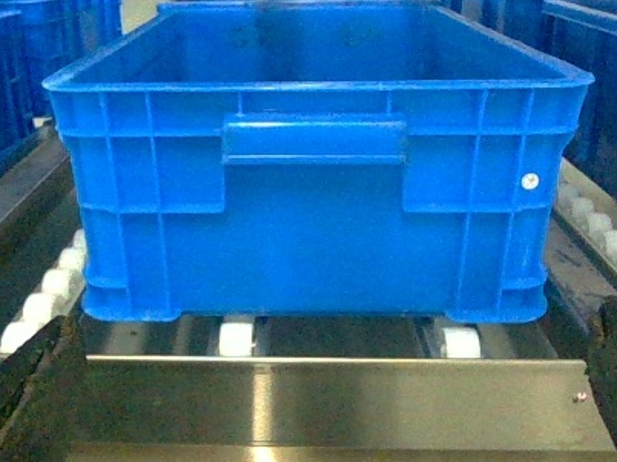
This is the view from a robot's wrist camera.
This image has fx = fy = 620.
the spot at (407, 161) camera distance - 0.364 metres.
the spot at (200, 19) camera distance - 0.717 metres.
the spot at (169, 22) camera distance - 0.674 metres.
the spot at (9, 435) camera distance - 0.074 metres.
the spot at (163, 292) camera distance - 0.403 metres.
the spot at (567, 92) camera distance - 0.357 metres.
